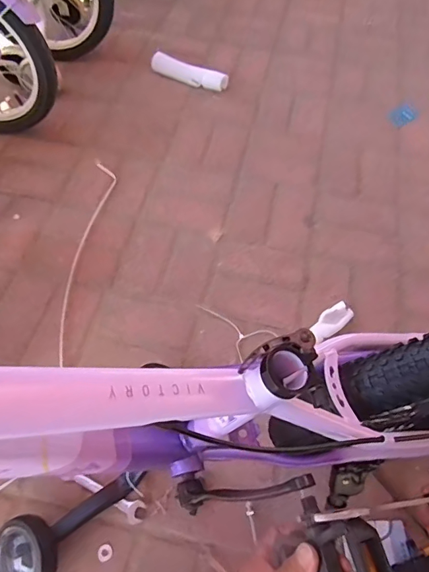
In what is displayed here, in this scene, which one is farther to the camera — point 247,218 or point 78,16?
point 78,16

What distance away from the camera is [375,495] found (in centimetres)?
74.8

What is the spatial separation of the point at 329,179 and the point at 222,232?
1.088 ft

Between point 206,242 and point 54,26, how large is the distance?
0.822 m

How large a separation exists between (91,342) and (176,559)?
1.292 feet

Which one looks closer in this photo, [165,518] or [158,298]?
[165,518]

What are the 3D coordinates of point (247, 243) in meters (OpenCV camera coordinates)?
(0.074, -0.095, 1.007)

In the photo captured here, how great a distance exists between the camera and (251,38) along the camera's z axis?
58.70 inches

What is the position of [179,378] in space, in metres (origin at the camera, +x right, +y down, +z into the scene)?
(-0.026, 0.068, 0.331)

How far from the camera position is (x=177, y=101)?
4.111ft

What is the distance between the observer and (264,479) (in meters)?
0.732

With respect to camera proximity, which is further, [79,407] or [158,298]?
[158,298]

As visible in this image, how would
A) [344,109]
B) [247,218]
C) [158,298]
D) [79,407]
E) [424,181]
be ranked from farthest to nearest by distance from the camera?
[344,109]
[424,181]
[247,218]
[158,298]
[79,407]

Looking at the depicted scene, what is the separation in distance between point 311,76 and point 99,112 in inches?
25.12

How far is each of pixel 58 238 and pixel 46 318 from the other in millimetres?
191

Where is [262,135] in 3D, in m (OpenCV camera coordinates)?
(0.127, -0.400, 1.198)

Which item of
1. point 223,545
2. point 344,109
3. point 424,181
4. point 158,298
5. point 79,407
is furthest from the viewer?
point 344,109

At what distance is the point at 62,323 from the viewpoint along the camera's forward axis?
0.891 metres

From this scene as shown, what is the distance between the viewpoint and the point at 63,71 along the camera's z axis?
1.313 meters

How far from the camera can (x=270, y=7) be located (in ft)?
5.183

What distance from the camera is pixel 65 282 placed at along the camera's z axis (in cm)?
93.7

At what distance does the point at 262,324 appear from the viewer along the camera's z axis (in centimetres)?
90.3

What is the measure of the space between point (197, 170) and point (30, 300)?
0.500 m
